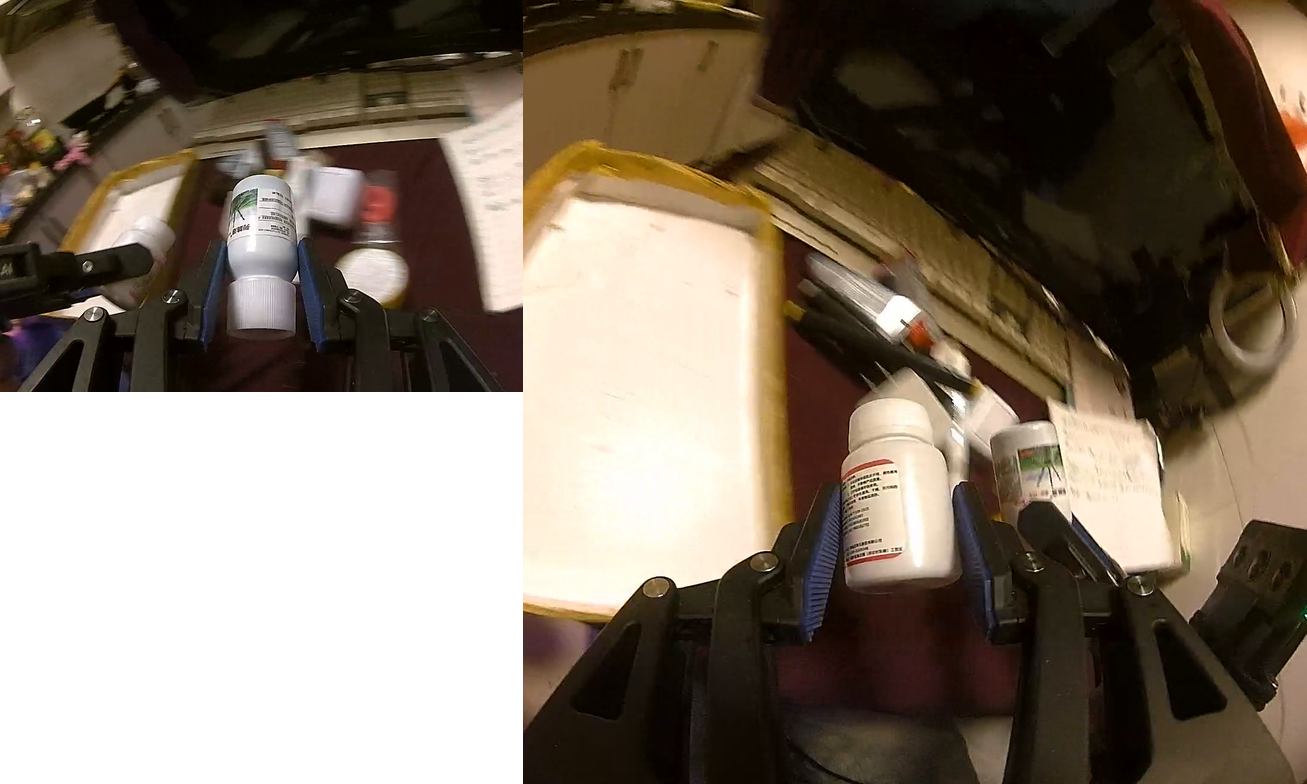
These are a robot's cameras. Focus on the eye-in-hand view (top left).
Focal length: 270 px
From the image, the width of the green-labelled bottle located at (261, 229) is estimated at 3.1 centimetres.
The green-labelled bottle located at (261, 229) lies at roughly 11.8 centimetres from the camera.
